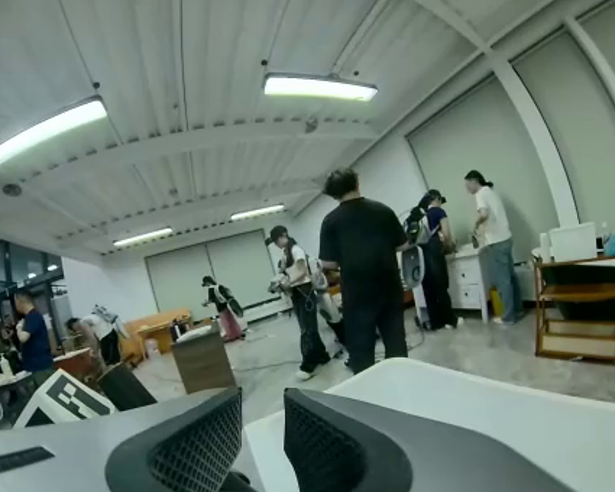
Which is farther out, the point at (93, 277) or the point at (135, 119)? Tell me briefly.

That's the point at (93, 277).

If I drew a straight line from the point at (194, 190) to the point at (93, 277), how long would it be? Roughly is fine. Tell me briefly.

It comes to 3.6 m.

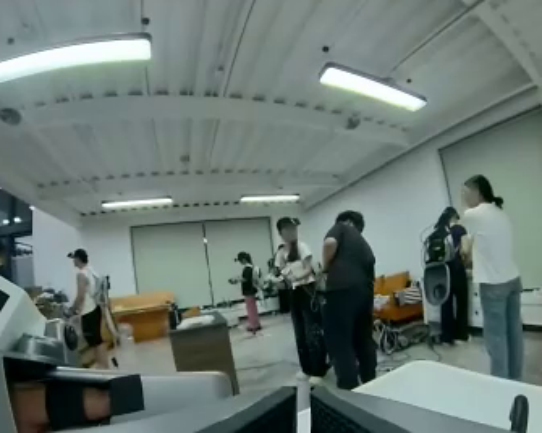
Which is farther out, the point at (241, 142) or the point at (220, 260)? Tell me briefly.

That's the point at (220, 260).

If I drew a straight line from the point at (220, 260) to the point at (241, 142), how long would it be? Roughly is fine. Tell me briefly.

It comes to 2.6 m.

